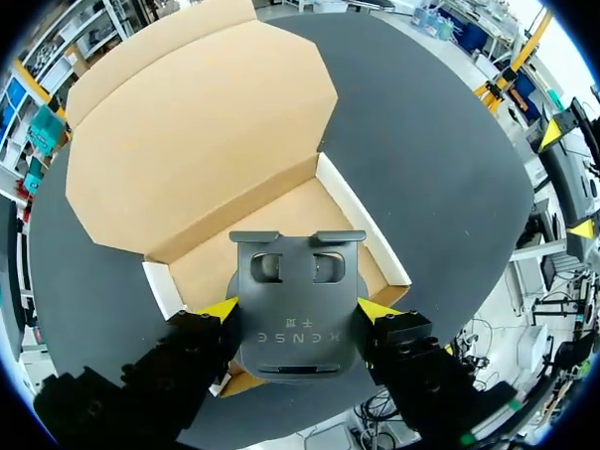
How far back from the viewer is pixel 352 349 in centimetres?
8.5

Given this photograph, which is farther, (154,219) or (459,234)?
(459,234)

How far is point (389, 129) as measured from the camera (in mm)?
233

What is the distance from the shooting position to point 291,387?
0.534ft

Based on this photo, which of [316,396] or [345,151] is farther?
[345,151]

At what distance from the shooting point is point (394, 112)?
24.2cm

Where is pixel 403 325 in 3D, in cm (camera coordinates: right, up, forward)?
(3.7, -3.6, 6.2)

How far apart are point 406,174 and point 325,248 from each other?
0.604 feet

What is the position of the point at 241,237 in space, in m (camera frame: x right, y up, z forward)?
(-0.026, -0.006, 0.090)

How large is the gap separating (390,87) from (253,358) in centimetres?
36.7

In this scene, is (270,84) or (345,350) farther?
(270,84)

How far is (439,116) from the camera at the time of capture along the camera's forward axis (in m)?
0.25

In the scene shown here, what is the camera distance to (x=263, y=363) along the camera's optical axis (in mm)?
84

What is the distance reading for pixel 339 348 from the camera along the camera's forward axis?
8.5 centimetres

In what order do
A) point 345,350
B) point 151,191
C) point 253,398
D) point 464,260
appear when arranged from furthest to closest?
1. point 464,260
2. point 253,398
3. point 151,191
4. point 345,350

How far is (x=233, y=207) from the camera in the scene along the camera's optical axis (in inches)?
7.05

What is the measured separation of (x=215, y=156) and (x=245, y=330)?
12.4cm

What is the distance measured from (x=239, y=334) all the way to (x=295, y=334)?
26mm

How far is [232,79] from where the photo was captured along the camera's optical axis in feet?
0.41

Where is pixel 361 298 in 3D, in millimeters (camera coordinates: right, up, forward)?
(32, -38, 101)

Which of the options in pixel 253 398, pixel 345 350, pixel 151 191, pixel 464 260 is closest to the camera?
pixel 345 350

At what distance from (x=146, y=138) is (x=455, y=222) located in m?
0.33

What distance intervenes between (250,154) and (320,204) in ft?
0.28
